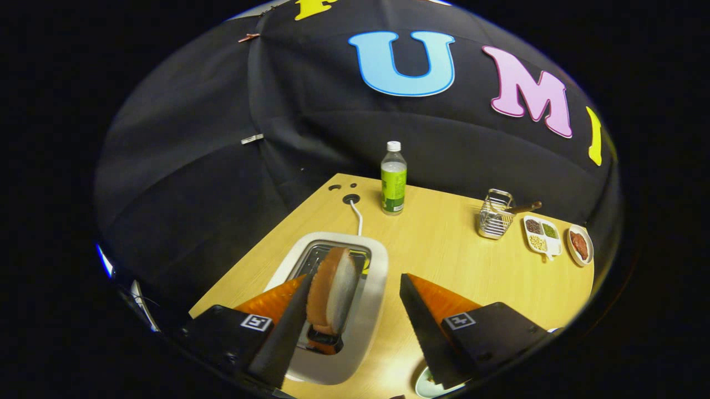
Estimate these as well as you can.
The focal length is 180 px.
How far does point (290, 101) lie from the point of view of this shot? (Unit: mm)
Approximately 552 mm

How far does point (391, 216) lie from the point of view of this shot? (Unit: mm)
Approximately 468 mm

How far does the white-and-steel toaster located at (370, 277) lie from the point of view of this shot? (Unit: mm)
Approximately 161 mm

